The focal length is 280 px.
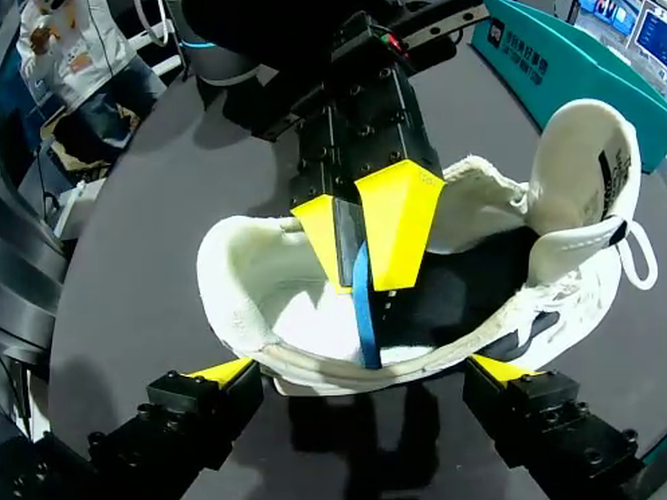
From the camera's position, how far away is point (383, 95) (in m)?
0.09

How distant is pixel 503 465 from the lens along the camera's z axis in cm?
12.9

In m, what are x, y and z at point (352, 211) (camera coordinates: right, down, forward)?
(0.007, -0.015, 0.107)

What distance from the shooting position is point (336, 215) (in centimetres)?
10.3

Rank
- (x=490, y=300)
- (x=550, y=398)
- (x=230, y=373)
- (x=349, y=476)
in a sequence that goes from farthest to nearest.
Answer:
(x=490, y=300), (x=349, y=476), (x=230, y=373), (x=550, y=398)

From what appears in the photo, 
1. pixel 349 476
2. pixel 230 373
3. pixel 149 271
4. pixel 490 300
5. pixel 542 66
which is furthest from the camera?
pixel 542 66

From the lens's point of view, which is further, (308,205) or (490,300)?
(490,300)

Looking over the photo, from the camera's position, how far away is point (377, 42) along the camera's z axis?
0.08m

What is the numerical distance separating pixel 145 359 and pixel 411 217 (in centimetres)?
23.1

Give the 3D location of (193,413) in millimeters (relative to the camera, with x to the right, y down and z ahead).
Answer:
(-39, 43, 60)

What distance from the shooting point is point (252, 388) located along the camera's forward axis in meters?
0.10

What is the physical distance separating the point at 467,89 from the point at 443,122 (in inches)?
4.72

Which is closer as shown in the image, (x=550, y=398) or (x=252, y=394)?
(x=550, y=398)

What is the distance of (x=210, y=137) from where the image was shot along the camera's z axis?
31.3 cm

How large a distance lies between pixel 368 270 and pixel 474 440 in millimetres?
154

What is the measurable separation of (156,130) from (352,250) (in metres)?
0.41

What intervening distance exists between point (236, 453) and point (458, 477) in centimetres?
15.2

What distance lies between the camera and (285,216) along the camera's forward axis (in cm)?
24.2

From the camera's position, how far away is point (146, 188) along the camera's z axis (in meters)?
0.28

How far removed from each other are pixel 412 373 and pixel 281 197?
196mm

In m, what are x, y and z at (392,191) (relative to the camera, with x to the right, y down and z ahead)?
(0.017, -0.018, 0.082)

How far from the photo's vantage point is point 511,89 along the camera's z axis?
342 mm

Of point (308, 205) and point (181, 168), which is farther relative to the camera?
point (181, 168)
